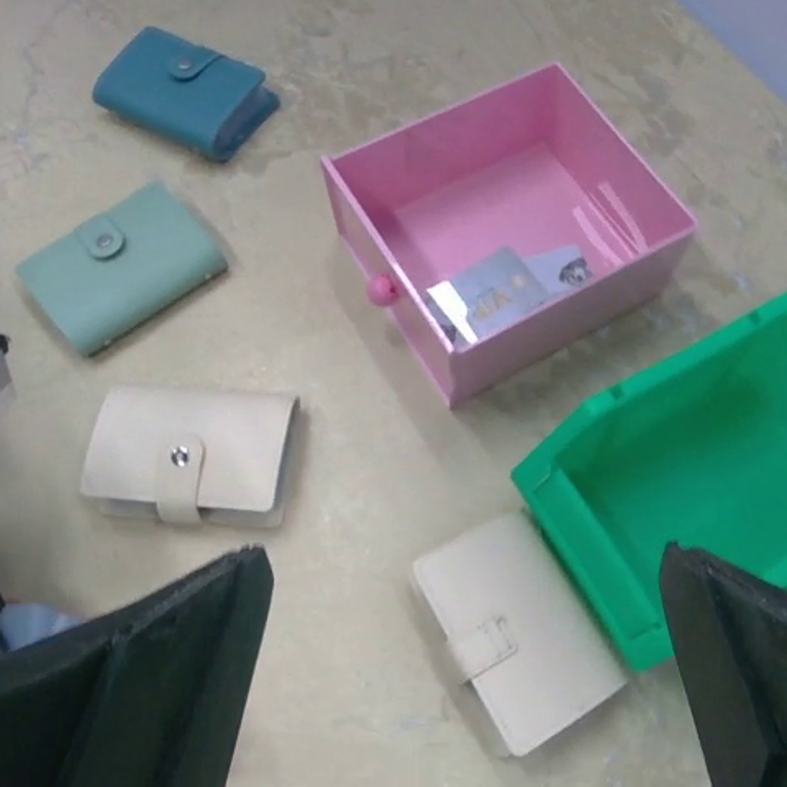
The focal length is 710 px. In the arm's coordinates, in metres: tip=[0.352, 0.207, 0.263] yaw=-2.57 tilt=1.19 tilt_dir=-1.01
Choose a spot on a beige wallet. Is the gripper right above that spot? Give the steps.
Beige wallet: at (189, 443)
Where the gripper would land: (451, 681)
Offset right in the image ≈ -0.143 m
Offset up in the image ≈ 0.119 m
Image right, in the arm's axes = (cos(yaw), sin(yaw)) = (cos(-2.57), sin(-2.57)) = (-0.841, -0.541)
Image up, in the arm's axes = (-sin(yaw), cos(yaw)) = (0.541, -0.841)
Move = offset right × image right + offset up × image up = -0.143 × (-0.841, -0.541) + 0.119 × (0.541, -0.841) = (0.185, -0.023) m
Goal = tip + move = (0.352, 0.207) + (0.185, -0.023) = (0.537, 0.184) m
Length of the move = √(0.185² + (-0.023)²) = 0.186 m
Lined up (within 0.02 m)? 0.186 ≥ 0.02, so no
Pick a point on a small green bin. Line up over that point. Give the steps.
Small green bin: at (750, 454)
Where the gripper would land: (451, 681)
Offset right in the image ≈ 0.179 m
Offset up in the image ≈ 0.126 m
Image right, in the arm's axes = (cos(yaw), sin(yaw)) = (cos(-2.57), sin(-2.57)) = (-0.841, -0.541)
Image up, in the arm's axes = (-sin(yaw), cos(yaw)) = (0.541, -0.841)
Move = offset right × image right + offset up × image up = 0.179 × (-0.841, -0.541) + 0.126 × (0.541, -0.841) = (-0.082, -0.203) m
Goal = tip + move = (0.352, 0.207) + (-0.082, -0.203) = (0.270, 0.004) m
Length of the move = √((-0.082)² + (-0.203)²) = 0.219 m
Lined up before moving (within 0.02 m)? 0.219 ≥ 0.02, so no
